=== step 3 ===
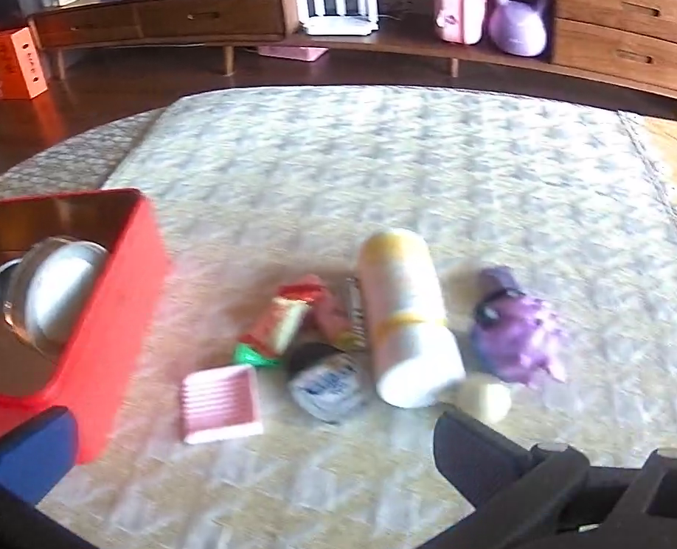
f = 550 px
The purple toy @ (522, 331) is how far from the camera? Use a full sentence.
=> Along the camera's viewing axis, the purple toy @ (522, 331) is 26.8 centimeters out.
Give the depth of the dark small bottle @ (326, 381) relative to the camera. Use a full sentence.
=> Looking through the camera, the dark small bottle @ (326, 381) is about 28.8 centimeters away.
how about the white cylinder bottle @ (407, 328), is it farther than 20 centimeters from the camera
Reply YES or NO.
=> YES
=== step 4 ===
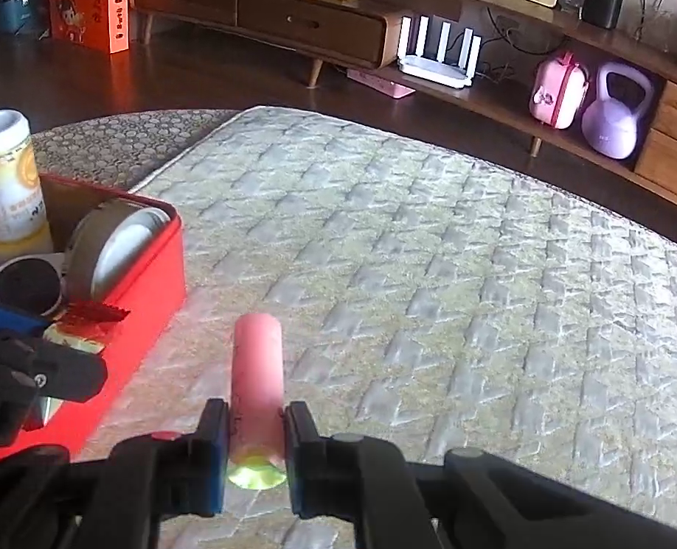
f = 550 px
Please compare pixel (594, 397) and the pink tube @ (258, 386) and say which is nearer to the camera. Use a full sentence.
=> Of the two, pixel (594, 397) and the pink tube @ (258, 386), the one nearest the camera is the pink tube @ (258, 386).
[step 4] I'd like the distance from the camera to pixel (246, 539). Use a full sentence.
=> The distance between the lens and pixel (246, 539) is 22.8 centimeters.
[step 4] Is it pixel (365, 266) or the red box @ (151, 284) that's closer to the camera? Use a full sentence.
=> The nearer to the camera, of pixel (365, 266) and the red box @ (151, 284), is the red box @ (151, 284).
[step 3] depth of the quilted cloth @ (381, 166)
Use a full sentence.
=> The camera sees the quilted cloth @ (381, 166) at a depth of 47.1 centimeters.
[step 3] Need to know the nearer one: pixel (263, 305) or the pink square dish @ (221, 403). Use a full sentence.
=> Measured from the camera, the closer of pixel (263, 305) and the pink square dish @ (221, 403) is the pink square dish @ (221, 403).
